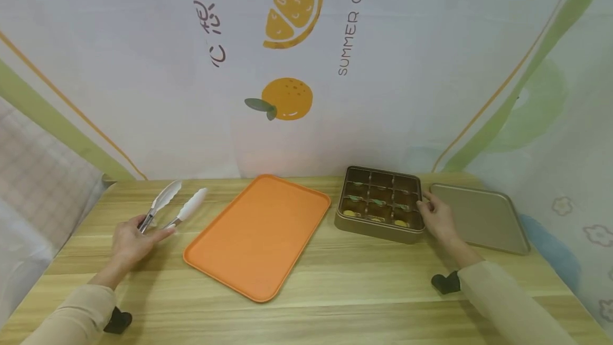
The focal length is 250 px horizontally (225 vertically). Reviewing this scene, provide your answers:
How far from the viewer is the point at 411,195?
2.011 feet

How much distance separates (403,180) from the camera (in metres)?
0.650

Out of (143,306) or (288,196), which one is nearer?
(143,306)

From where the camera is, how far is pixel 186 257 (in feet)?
1.621

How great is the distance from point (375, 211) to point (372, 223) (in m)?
0.073

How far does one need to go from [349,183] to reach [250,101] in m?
0.310

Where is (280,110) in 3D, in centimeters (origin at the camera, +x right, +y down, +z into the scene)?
(-5.1, -13.4, 48.2)

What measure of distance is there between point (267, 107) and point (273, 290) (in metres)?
0.378

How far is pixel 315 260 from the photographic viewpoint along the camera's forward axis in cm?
50.7

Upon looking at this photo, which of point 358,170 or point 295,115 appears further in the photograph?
point 358,170

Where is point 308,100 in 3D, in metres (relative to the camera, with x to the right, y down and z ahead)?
(0.004, -0.153, 0.473)

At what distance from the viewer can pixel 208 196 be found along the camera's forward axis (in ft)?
2.008

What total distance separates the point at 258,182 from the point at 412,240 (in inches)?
15.74

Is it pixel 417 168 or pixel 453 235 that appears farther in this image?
pixel 417 168

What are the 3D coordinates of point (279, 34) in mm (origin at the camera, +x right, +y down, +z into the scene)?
(-41, -230, 369)

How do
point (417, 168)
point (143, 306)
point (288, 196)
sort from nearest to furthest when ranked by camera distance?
point (143, 306)
point (288, 196)
point (417, 168)

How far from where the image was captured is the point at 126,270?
396mm

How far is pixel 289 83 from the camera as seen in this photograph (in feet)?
1.441

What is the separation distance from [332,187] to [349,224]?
0.447 feet

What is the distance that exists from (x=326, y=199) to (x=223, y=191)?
26.0cm

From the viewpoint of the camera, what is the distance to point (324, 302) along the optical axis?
1.455 feet

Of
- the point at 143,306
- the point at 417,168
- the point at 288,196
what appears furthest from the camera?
the point at 417,168

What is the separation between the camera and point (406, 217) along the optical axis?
573 millimetres
